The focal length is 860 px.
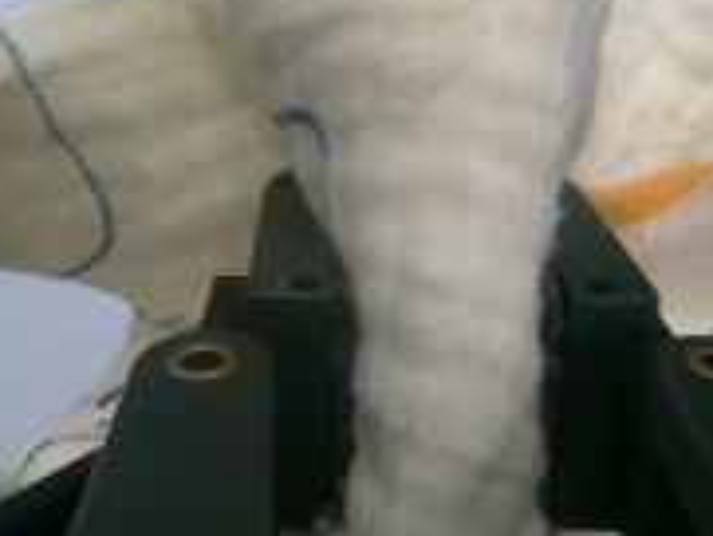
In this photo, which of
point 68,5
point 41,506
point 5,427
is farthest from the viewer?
point 5,427

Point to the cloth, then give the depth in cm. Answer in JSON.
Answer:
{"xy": [451, 179], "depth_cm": 8.7}

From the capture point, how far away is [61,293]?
0.929 feet

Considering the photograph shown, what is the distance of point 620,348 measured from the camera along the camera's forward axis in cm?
8.4

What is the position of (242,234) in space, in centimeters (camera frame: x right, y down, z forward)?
(-1.7, -0.5, 12.8)

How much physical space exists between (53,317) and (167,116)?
18.3 centimetres

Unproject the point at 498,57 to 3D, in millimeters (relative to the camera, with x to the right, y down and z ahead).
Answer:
(15, -22, 89)

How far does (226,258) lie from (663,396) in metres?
0.074

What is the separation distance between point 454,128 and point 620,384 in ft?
0.100

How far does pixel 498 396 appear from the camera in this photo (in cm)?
8.3

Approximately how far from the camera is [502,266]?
86 millimetres

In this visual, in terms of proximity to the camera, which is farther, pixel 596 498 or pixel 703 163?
pixel 703 163

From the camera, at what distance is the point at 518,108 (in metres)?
0.089

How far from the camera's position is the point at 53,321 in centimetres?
27.9

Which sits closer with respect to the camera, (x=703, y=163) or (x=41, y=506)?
(x=41, y=506)

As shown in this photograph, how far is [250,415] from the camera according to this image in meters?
0.071

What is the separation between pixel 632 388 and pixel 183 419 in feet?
0.145

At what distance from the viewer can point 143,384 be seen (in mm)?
75
